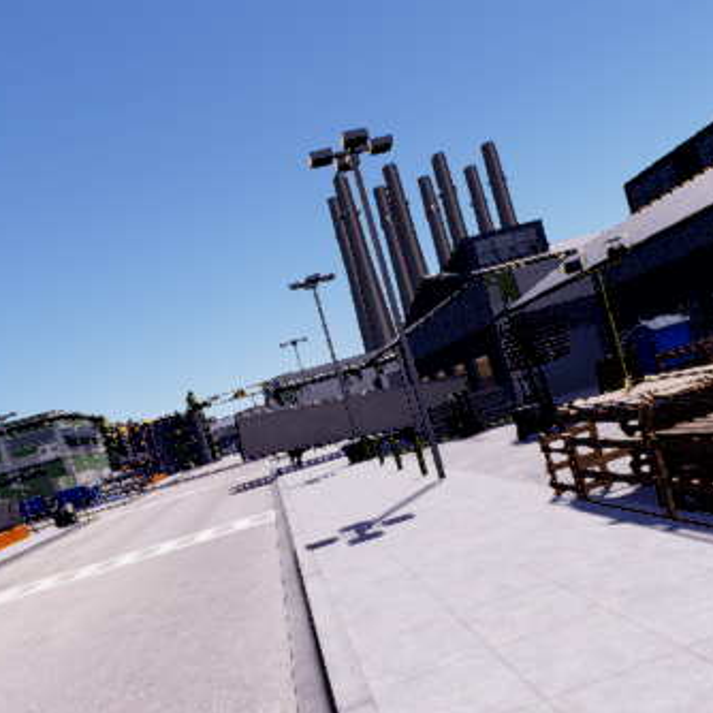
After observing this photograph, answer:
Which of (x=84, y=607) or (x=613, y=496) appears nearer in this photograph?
(x=613, y=496)

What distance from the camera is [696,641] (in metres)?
5.33

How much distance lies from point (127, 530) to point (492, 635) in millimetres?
33676

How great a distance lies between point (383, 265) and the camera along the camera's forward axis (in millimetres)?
20011

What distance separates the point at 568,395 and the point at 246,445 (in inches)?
785

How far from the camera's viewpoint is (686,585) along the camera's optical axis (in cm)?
656

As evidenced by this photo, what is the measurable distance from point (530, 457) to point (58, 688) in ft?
45.1

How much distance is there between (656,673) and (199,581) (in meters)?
12.7

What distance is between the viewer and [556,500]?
40.2 ft

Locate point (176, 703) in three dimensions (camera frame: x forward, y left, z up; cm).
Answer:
(814, 223, -433)

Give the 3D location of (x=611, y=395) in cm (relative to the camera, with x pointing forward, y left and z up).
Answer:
(1134, -432, -72)

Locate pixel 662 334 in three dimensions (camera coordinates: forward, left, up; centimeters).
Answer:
(2441, -1108, 68)

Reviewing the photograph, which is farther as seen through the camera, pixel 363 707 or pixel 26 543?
pixel 26 543

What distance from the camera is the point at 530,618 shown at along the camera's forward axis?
6.90 m

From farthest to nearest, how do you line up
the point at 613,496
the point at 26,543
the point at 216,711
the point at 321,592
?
the point at 26,543
the point at 613,496
the point at 321,592
the point at 216,711

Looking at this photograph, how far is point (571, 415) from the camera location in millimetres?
11865

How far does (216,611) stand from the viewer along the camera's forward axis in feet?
40.5

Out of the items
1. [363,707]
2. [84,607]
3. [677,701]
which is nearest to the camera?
[677,701]

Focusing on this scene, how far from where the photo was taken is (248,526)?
23.6m

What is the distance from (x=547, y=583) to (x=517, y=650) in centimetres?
180

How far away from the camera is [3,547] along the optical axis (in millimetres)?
48370

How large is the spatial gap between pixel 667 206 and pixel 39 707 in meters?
26.4
